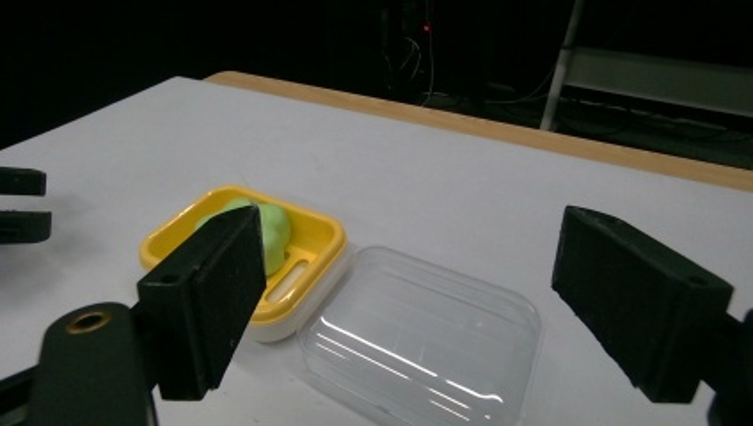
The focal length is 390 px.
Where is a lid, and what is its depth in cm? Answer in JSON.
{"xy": [420, 341], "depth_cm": 23.7}
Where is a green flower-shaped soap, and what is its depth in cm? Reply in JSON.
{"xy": [276, 222], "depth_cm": 26.9}
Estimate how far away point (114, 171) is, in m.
0.41
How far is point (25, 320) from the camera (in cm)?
26.7
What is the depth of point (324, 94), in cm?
56.7
